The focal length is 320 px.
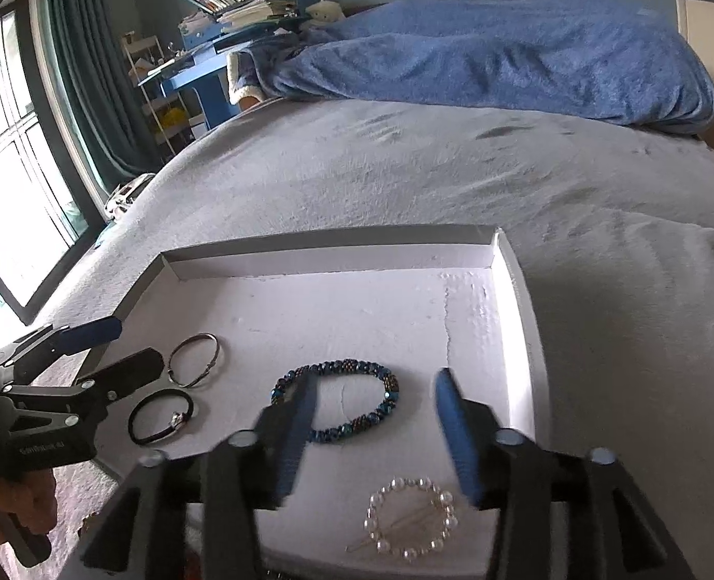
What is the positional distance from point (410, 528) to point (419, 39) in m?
0.929

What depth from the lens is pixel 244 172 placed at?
0.461 metres

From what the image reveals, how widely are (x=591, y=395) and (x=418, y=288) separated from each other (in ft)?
0.417

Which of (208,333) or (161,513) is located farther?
(208,333)

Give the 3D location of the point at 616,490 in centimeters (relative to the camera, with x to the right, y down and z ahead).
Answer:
(6.1, 4.8, 4.5)

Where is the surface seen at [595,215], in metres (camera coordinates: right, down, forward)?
(0.229, -0.075, 0.240)

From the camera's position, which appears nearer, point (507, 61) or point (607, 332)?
point (607, 332)

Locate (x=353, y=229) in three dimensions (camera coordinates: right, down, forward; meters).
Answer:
(-0.002, -0.040, 0.210)

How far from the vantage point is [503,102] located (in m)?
0.595

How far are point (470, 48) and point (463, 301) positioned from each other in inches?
28.73

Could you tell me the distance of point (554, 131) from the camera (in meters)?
0.408

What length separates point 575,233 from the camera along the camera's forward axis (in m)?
0.226

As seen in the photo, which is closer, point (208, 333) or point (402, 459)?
point (402, 459)

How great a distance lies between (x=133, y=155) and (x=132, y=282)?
176.5 cm

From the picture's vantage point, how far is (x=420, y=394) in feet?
0.508

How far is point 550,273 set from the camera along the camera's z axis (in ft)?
0.657

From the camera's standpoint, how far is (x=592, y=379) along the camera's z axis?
136 millimetres

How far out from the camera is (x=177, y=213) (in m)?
0.408

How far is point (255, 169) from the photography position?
45.7cm

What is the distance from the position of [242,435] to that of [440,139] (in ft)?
1.458

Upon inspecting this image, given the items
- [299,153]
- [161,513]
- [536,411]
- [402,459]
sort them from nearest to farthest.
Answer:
[161,513]
[536,411]
[402,459]
[299,153]

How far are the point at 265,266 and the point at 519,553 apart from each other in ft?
0.786

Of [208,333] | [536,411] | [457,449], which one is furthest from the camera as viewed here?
[208,333]
